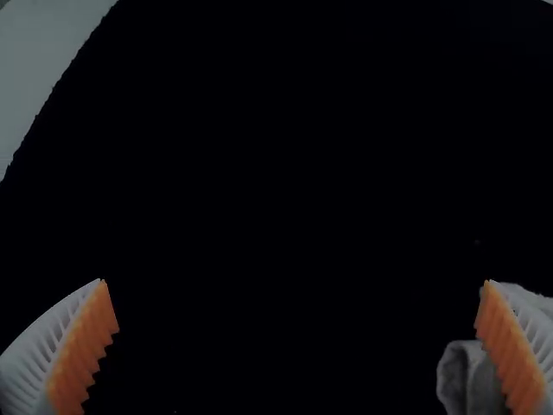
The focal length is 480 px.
From where this photo was taken, how far away is pixel (62,315)? Answer: 103mm
From where this photo was taken, how far away is pixel (58,76)? Answer: 356mm
From where this photo was taken, how far away is pixel (104,331)? Answer: 118mm
From where this photo was taken, how far away is pixel (37,100)? Answer: 334mm
From where this photo was taken, how far away is pixel (30,354)? Answer: 86mm
From where this photo was taken, how far away is pixel (37,360)? Answer: 86mm
